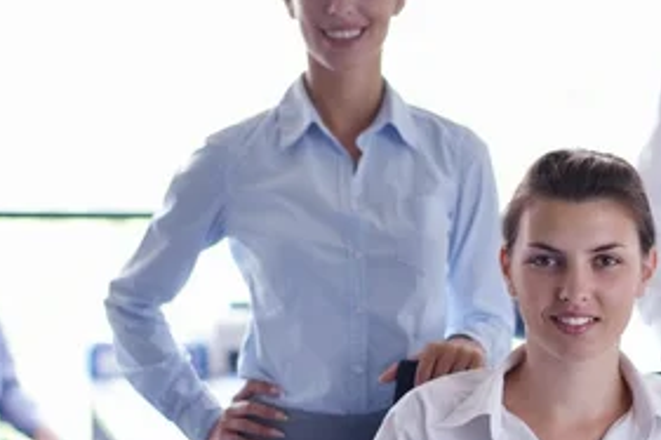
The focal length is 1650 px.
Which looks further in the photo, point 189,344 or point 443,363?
point 189,344

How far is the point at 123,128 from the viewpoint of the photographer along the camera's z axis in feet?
16.3

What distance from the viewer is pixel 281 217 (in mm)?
2156

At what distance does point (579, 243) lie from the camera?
1.89 m

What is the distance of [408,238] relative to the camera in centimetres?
214

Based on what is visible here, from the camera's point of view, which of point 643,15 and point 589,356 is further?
point 643,15

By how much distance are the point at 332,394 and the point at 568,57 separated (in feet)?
10.6

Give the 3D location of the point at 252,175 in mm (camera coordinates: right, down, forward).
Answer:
(-102, -59, 2173)

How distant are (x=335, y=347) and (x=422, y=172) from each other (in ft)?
0.85

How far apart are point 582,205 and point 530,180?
0.08 metres

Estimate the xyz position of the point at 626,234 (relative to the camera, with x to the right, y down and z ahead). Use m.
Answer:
(0.34, 0.02, 1.91)

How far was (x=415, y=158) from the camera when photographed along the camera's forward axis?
2191 mm

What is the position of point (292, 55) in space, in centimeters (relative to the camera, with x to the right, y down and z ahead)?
(-11, -50, 503)

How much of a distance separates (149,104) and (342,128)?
112 inches

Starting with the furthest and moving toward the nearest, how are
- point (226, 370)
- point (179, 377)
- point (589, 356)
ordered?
point (226, 370) → point (179, 377) → point (589, 356)

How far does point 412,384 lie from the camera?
2.06 m

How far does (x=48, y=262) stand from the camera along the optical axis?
16.4 feet

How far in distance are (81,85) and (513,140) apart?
134cm

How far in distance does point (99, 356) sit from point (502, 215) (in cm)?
281

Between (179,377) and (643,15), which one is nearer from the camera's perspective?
(179,377)

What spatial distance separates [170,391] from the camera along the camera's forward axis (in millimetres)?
2297

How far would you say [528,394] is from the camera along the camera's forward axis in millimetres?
1946

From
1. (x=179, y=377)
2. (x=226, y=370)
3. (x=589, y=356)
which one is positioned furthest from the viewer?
(x=226, y=370)
